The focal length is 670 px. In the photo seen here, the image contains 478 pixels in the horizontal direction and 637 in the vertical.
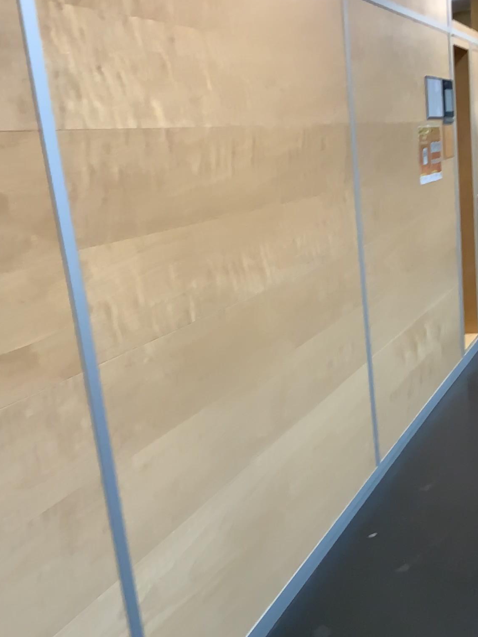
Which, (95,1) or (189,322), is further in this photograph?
(189,322)

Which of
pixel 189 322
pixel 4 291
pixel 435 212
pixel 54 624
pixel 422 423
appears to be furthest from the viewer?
pixel 435 212

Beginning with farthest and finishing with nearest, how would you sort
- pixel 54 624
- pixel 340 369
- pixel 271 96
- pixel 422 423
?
pixel 422 423, pixel 340 369, pixel 271 96, pixel 54 624

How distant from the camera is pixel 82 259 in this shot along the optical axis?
141 cm

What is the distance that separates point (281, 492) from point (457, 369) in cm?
251

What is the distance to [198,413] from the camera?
1.81 metres

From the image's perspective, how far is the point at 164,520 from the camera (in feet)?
5.54

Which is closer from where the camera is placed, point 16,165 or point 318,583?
point 16,165

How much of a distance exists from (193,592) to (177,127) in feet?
4.03

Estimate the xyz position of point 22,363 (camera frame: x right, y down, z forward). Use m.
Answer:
(-0.42, 0.09, 1.29)

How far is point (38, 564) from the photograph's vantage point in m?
1.33

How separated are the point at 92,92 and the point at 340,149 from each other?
139 centimetres

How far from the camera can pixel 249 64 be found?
2.00m

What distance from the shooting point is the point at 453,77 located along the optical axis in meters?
4.29

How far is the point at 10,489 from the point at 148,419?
0.42 meters

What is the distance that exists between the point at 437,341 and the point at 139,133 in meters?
2.91

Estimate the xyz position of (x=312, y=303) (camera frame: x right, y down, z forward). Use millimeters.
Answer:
(265, -54, 2411)

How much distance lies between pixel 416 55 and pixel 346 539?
246 cm

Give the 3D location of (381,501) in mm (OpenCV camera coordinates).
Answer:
(605, 777, 2829)

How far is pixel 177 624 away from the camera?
68.5 inches

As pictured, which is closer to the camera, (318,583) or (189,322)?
(189,322)

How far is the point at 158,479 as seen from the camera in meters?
1.66

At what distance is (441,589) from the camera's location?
2.22 meters
